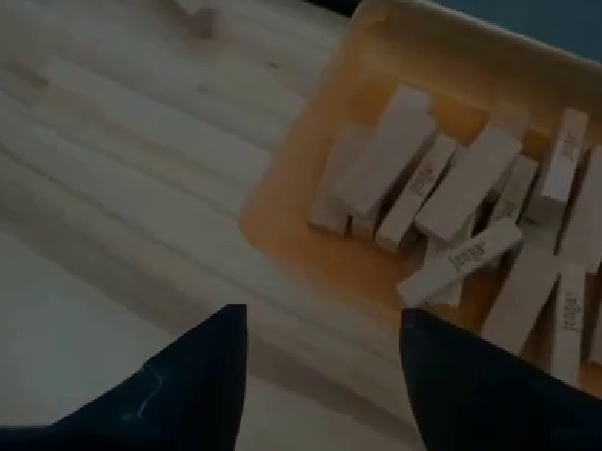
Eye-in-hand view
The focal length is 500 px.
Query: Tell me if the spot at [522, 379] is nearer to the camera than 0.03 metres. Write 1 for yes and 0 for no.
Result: 0
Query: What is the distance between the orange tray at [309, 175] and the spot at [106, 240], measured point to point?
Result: 0.150 metres
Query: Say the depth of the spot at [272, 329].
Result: 0.320 metres
